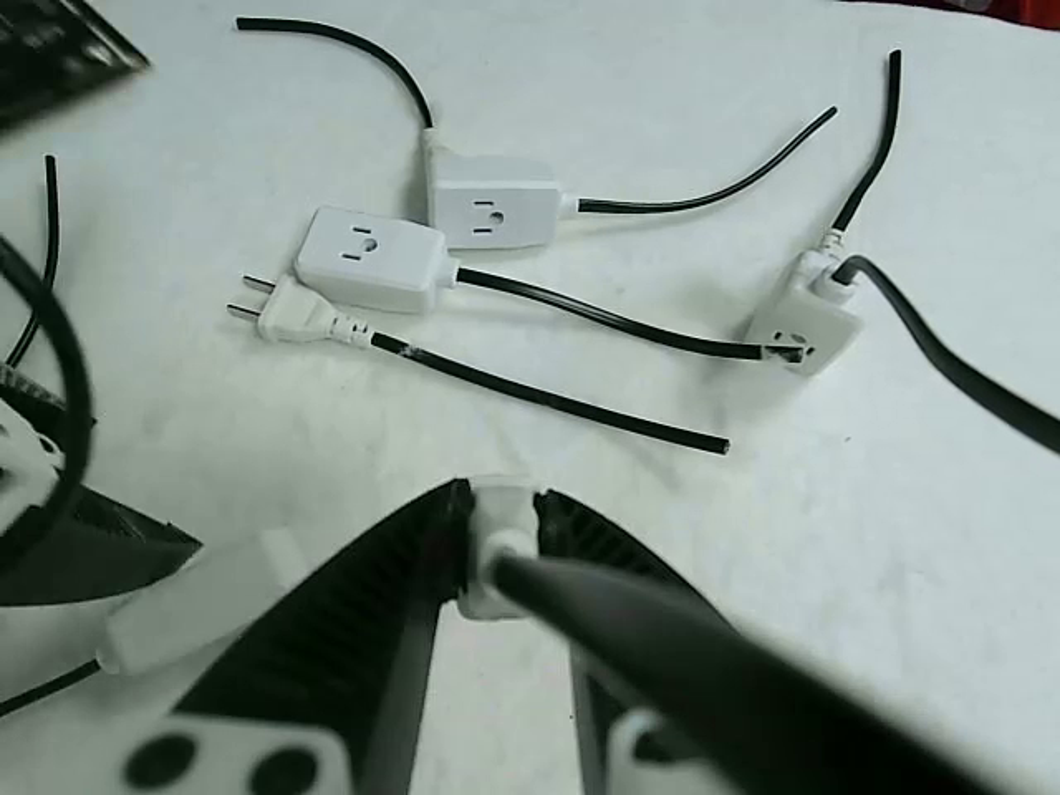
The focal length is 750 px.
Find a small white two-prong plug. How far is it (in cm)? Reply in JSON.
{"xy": [295, 313], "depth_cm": 26.3}
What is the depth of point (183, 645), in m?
0.206
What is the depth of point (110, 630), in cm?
20.6
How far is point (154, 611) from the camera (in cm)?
20.6
